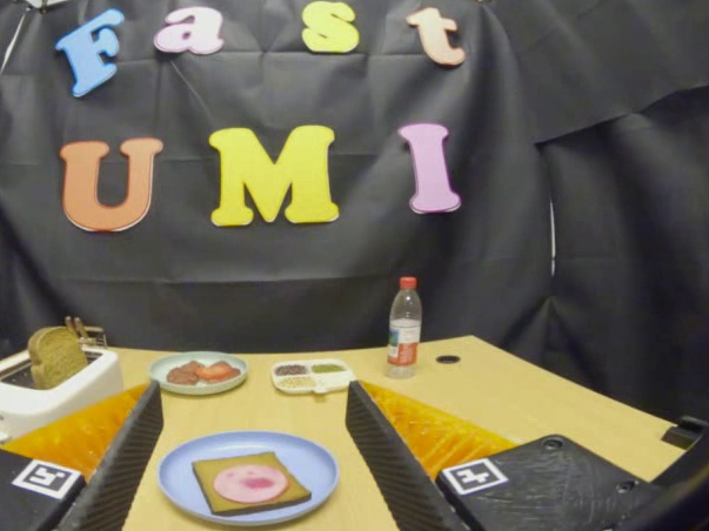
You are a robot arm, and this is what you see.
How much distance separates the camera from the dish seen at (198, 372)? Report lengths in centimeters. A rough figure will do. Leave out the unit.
69
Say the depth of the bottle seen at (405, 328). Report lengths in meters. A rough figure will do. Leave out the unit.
0.73
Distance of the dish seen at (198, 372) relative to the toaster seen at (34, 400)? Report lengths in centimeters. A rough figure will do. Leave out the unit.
47
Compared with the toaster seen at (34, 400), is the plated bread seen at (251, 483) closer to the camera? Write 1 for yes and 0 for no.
0
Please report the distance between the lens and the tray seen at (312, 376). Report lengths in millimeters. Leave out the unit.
733
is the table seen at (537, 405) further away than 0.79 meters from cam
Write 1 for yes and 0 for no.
0
